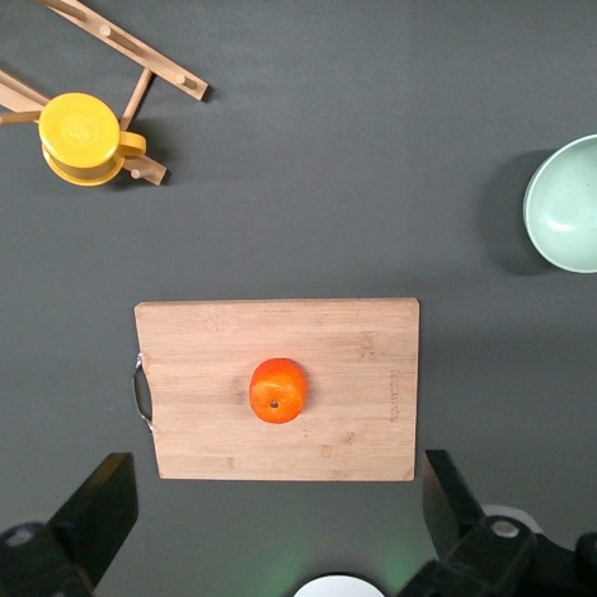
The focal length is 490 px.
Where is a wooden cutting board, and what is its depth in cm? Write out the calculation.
Position in the image: (355, 346)
Edge pixels: (150, 389), (415, 389)
Span in the image = 415 - 150 = 265 px
Actual span: about 32.4 cm
Distance = focal length * actual span / span in the image = 490 * 32.4 / 265 = 59.9 cm
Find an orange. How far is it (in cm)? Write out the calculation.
Position in the image: (278, 384)
Edge pixels: (278, 358), (278, 423)
Span in the image = 423 - 358 = 65 px
Actual span: about 7.2 cm
Distance = focal length * actual span / span in the image = 490 * 7.2 / 65 = 54.3 cm
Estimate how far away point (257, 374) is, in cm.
56.1
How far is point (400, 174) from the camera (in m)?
0.53
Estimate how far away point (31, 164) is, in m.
0.55
